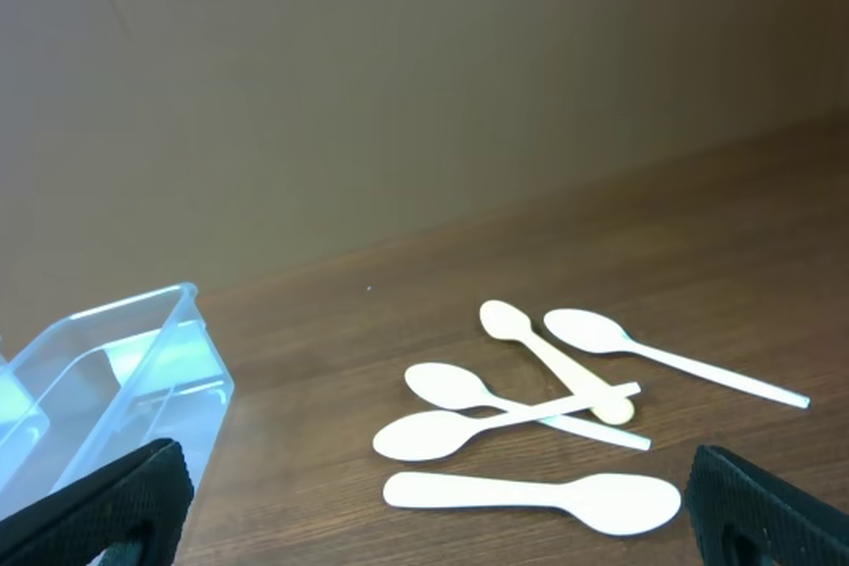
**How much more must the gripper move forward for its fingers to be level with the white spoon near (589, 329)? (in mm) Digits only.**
265

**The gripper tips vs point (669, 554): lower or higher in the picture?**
higher

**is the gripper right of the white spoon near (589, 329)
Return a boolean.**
false

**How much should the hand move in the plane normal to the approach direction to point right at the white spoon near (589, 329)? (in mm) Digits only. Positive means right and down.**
[112, 125]

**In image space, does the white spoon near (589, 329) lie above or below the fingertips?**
above

